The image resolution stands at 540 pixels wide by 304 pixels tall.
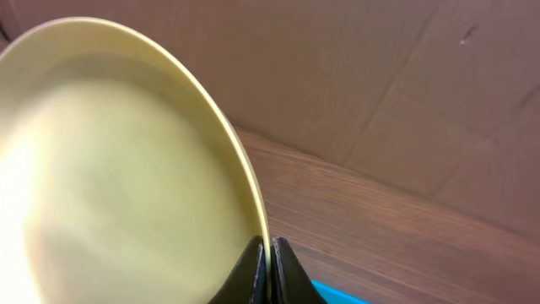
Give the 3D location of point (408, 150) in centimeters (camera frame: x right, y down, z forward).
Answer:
(20.2, 0.0, 38.9)

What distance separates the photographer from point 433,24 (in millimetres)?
289

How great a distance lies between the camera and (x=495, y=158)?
355mm

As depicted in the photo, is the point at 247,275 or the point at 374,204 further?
the point at 374,204

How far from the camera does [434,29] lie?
0.290 metres

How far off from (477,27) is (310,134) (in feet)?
0.768

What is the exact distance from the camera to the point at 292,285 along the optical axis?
0.061m

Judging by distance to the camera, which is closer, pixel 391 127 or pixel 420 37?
pixel 420 37

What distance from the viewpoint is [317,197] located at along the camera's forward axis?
39.2cm

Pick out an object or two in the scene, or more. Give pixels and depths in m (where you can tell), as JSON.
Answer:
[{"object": "lime-green plate", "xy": [126, 169]}, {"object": "cardboard wall", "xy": [380, 84], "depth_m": 0.345}]

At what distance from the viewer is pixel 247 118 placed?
0.449m

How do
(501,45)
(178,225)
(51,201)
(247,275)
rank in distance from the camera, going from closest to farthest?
(247,275) → (178,225) → (51,201) → (501,45)

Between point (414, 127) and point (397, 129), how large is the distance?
21mm

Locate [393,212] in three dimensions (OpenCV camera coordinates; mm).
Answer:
(185, 90, 401)

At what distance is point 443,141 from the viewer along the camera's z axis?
365 mm

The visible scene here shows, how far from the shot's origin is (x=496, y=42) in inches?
11.04

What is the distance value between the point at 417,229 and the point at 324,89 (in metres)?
0.238

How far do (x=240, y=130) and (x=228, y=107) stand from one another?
1.71 inches
